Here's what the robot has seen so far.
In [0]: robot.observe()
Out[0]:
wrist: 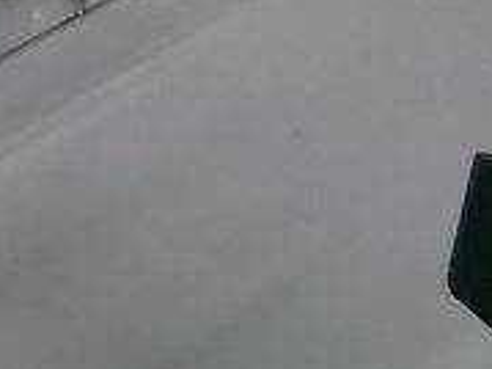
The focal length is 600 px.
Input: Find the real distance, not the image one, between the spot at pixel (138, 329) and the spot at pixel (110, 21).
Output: The Euclidean distance from the spot at pixel (138, 329) to the spot at pixel (110, 21) measures 125 mm.
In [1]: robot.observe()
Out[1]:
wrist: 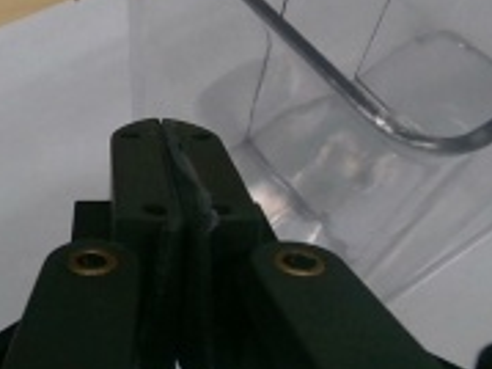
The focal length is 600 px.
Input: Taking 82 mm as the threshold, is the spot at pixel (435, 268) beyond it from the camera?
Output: yes
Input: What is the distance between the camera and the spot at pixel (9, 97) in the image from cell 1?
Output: By my estimate, the spot at pixel (9, 97) in the image from cell 1 is 183 mm from the camera.
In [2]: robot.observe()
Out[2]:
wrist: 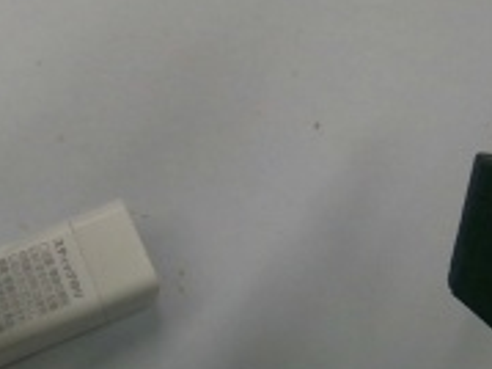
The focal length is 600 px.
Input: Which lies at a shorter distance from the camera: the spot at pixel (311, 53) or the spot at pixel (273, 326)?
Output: Of the spot at pixel (273, 326) and the spot at pixel (311, 53), the one nearer the lens is the spot at pixel (273, 326).
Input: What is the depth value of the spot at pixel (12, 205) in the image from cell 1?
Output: The picture puts the spot at pixel (12, 205) in the image from cell 1 at a depth of 164 mm.
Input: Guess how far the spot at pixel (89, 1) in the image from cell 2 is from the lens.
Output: Measured from the camera, the spot at pixel (89, 1) in the image from cell 2 is 156 mm away.
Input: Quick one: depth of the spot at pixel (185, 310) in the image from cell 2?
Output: The range from the camera to the spot at pixel (185, 310) in the image from cell 2 is 133 mm.
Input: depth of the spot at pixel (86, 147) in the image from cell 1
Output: The spot at pixel (86, 147) in the image from cell 1 is at a depth of 178 mm.
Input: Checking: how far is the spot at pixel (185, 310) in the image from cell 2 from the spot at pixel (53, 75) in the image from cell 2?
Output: Going straight from the spot at pixel (185, 310) in the image from cell 2 to the spot at pixel (53, 75) in the image from cell 2 covers 67 mm.
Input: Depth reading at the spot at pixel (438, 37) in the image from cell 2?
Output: The spot at pixel (438, 37) in the image from cell 2 has a depth from the camera of 165 mm.
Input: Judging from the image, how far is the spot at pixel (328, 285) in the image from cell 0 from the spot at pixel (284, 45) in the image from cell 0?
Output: The estimated distance from the spot at pixel (284, 45) in the image from cell 0 to the spot at pixel (328, 285) in the image from cell 0 is 95 mm.
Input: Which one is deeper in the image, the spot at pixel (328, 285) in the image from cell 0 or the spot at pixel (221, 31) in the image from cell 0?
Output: Of the two, the spot at pixel (221, 31) in the image from cell 0 and the spot at pixel (328, 285) in the image from cell 0, the farther is the spot at pixel (221, 31) in the image from cell 0.
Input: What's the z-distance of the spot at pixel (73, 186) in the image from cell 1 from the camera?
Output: The camera sees the spot at pixel (73, 186) in the image from cell 1 at a depth of 170 mm.
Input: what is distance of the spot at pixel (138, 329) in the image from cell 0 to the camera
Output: From where the picture was taken, the spot at pixel (138, 329) in the image from cell 0 is about 177 mm away.
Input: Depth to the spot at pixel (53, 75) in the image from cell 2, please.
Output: From where the picture was taken, the spot at pixel (53, 75) in the image from cell 2 is about 147 mm away.
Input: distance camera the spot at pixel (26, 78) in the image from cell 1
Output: The picture puts the spot at pixel (26, 78) in the image from cell 1 at a depth of 188 mm.
